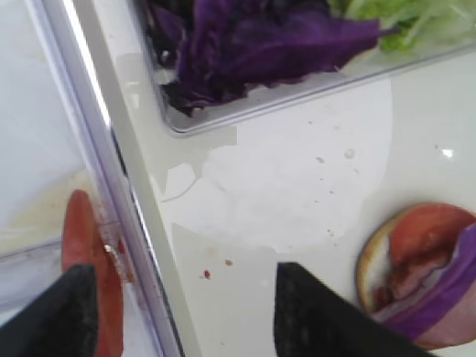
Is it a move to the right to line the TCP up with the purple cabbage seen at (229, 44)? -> yes
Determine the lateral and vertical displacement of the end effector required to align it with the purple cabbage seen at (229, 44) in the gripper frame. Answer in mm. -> 21 millimetres to the right, then 58 millimetres up
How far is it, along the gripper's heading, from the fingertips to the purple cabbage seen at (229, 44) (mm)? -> 118 millimetres
